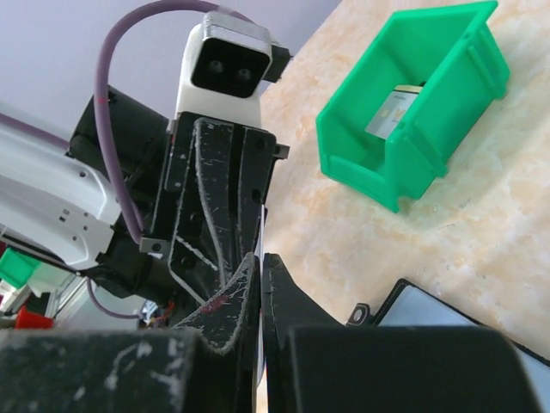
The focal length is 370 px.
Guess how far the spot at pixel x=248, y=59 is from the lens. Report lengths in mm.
About 217 millimetres
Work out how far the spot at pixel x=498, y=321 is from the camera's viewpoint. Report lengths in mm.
About 253 millimetres
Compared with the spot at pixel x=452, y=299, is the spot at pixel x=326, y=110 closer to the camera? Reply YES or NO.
NO
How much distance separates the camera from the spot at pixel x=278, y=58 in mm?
About 224 millimetres
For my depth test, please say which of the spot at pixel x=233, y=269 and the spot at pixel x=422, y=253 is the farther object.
The spot at pixel x=422, y=253
